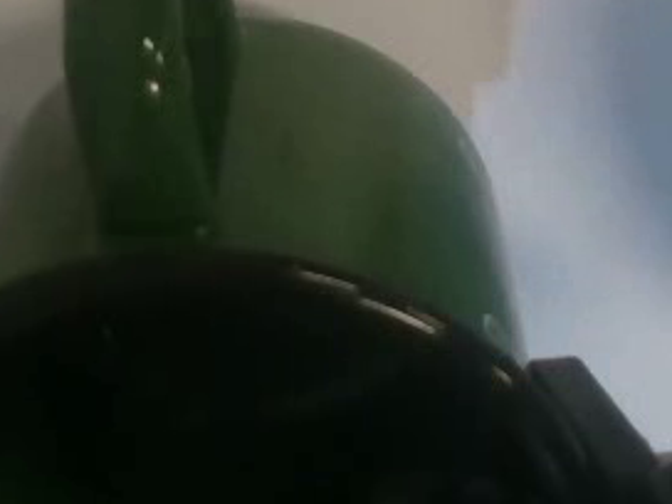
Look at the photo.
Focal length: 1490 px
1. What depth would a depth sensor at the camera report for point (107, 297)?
14.3 cm
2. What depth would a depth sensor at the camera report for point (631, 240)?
25.3 cm
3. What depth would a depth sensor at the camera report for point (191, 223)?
14.7 cm
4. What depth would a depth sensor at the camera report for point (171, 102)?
14.4 cm
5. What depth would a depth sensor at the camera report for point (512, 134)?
24.4 cm
